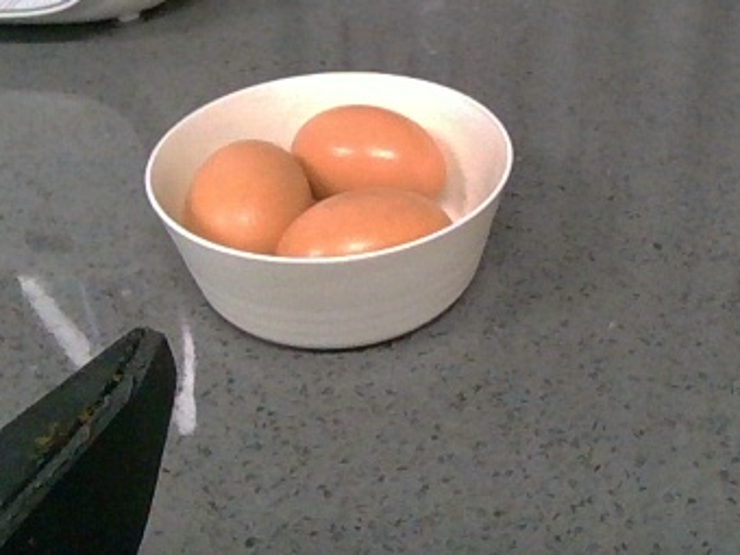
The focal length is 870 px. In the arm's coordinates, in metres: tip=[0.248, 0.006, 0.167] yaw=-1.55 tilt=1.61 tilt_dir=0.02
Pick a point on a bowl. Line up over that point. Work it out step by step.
Bowl: at (331, 292)
Spot straight below the gripper: below the picture
Gap right in the picture ≈ -0.041 m
Gap up in the picture ≈ 0.123 m
Picture right, in the arm's axes = (cos(yaw), sin(yaw)) = (cos(-1.55), sin(-1.55)) = (0.021, -1.000)
Picture up, in the arm's axes = (-sin(yaw), cos(yaw)) = (1.000, 0.021)
Move = gap right * picture right + gap up * picture up = -0.041 * (0.021, -1.000) + 0.123 * (1.000, 0.021) = (0.122, 0.044) m
New position = tip + move = (0.248, 0.006) + (0.122, 0.044) = (0.370, 0.050) m
Length of the move = sqrt(0.122^2 + 0.044^2) = 0.130 m
Already lined up (within 0.02 m)? 0.130 >= 0.02, so no
